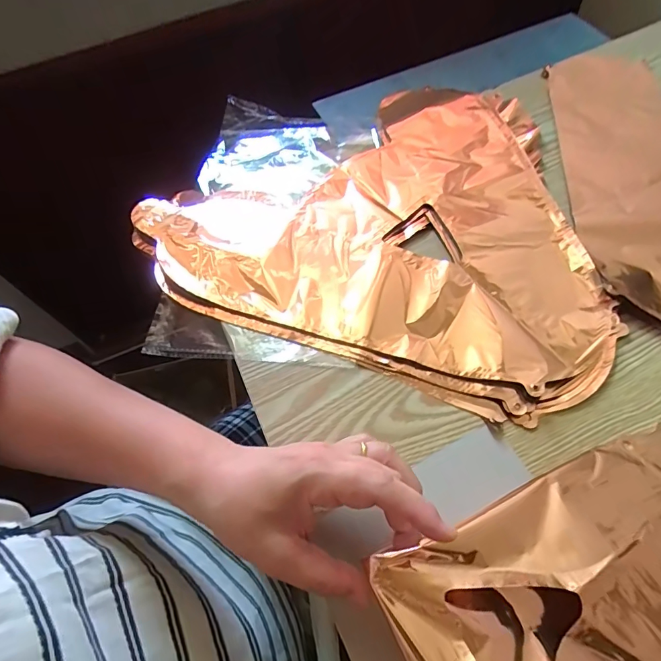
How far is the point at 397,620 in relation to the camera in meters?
0.224

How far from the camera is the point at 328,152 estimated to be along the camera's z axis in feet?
1.597

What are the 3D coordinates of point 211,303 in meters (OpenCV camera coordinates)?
(-0.106, -0.024, 0.386)

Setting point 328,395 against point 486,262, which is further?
point 486,262

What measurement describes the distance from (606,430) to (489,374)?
9.1 centimetres

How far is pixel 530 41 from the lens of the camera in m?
0.646

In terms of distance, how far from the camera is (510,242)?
1.319ft

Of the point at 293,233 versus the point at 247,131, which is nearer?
the point at 293,233

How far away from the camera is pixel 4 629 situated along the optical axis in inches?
7.11

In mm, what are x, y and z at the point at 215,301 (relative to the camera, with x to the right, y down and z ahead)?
(-102, -26, 386)

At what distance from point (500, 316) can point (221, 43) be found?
529 millimetres

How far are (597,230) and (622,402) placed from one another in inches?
6.73

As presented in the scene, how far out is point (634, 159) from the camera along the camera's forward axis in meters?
0.455

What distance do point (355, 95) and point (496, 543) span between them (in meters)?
0.551

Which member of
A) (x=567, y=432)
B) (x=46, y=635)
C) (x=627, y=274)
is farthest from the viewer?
(x=627, y=274)

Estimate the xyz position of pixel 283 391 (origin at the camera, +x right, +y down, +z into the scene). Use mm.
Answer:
(-38, 50, 349)

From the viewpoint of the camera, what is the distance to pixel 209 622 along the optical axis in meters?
0.300

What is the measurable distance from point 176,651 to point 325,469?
0.528 ft

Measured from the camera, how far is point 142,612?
0.260 m

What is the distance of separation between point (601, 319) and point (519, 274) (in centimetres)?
7.4

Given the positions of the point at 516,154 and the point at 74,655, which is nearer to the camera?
the point at 74,655

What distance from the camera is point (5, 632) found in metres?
0.180

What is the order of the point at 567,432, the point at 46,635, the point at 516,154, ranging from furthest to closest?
the point at 516,154 → the point at 567,432 → the point at 46,635
